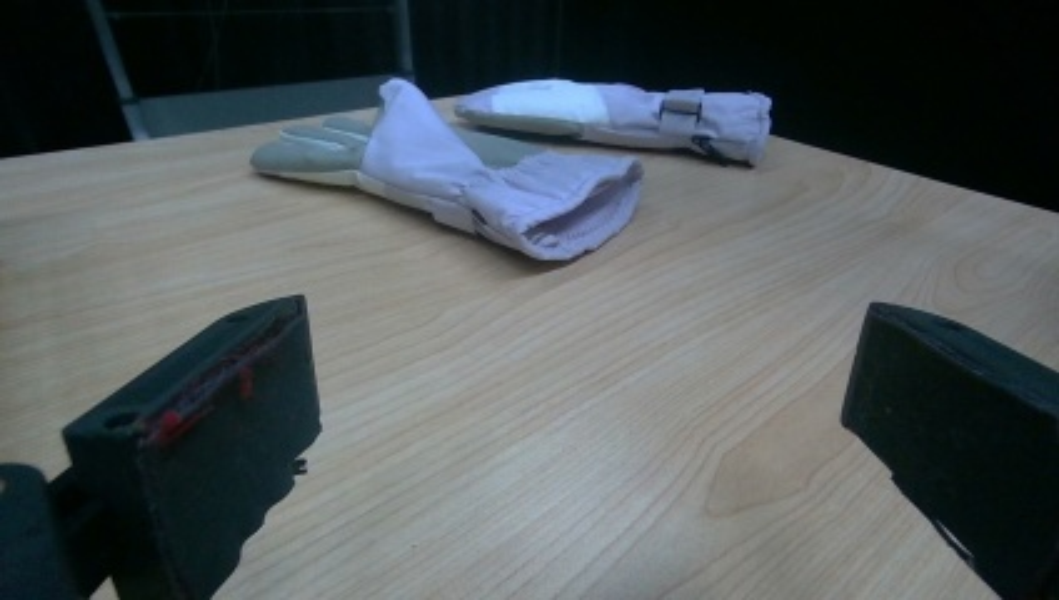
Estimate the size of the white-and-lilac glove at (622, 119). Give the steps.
True size ≈ 24.1 cm
Opposite edges: (455, 109), (767, 129)
Apparent size = sqrt((767 - 455)^2 + (129 - 109)^2) = 313 px
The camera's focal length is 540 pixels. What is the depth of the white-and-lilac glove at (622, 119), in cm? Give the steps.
Depth = focal length * true size / apparent size = 540 * 24.1 / 313 = 41.6 cm
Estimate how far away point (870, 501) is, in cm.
15.8
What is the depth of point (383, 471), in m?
0.162
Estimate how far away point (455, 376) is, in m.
0.200
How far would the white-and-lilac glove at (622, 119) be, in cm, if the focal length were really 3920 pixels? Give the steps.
Depth = focal length * true size / apparent size = 3920 * 24.1 / 313 = 301.8 cm
